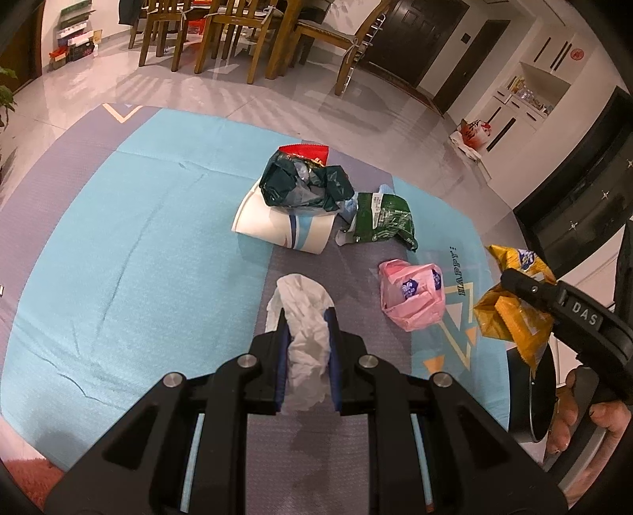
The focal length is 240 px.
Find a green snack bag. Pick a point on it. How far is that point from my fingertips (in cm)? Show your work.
Where the fingertips would meet: pixel (307, 319), depth: about 13.1 cm
Green snack bag: pixel (383, 217), depth: about 24.5 cm
Ahead = object depth - fingertip depth = 24.5 - 13.1 = 11.4 cm
Right of the fingertips: about 8.0 cm
Down from the fingertips: about -7.5 cm
Straight-line distance = sqrt(ahead^2 + right^2 + down^2) = sqrt(11.4^2 + 8.0^2 + (-7.5)^2) = 15.8 cm
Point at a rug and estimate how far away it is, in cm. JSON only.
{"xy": [128, 279], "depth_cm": 16.7}
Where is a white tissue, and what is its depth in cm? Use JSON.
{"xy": [304, 301], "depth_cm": 11.5}
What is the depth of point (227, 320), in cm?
18.7
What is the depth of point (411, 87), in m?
2.887
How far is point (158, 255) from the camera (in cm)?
18.9
